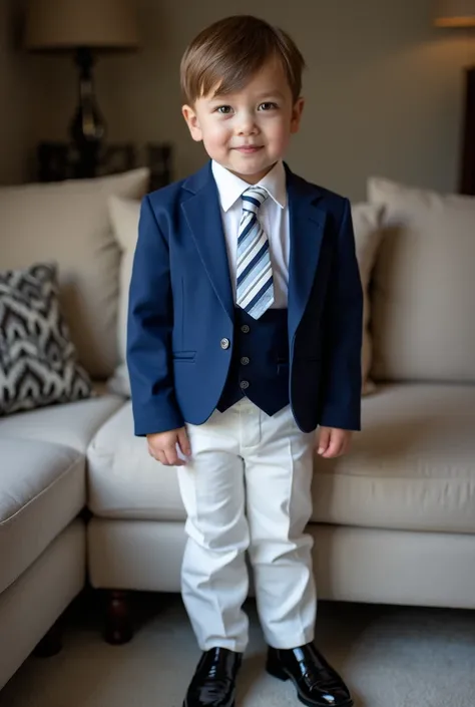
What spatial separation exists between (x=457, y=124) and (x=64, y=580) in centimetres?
244

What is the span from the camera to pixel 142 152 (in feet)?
10.9

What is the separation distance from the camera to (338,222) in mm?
1491

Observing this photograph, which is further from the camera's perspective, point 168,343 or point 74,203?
point 74,203

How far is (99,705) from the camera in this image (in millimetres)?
1532

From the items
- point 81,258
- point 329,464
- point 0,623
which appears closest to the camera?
point 0,623

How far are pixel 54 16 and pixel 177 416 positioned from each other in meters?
1.80

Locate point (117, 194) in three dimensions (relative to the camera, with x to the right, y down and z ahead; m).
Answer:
(-0.31, -0.41, 2.17)

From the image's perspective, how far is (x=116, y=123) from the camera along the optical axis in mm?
3344

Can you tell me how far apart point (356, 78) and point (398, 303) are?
1546 mm

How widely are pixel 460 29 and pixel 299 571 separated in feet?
8.06

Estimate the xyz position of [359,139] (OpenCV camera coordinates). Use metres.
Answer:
(0.48, -0.84, 3.32)

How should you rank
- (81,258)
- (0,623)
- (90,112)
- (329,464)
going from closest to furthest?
(0,623) → (329,464) → (81,258) → (90,112)

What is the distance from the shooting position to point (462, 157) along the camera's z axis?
314 cm

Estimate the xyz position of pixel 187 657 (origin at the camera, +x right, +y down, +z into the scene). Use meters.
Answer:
(-0.10, 0.60, 1.68)

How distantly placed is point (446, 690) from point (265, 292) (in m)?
0.82

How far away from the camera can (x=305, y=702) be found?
1518 mm

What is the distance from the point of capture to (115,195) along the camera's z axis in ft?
7.09

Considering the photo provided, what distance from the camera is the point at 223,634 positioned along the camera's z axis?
5.08ft

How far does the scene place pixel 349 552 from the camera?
1.64 meters

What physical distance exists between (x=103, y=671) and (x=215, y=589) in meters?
0.30

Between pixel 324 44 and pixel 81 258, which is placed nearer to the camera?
pixel 81 258
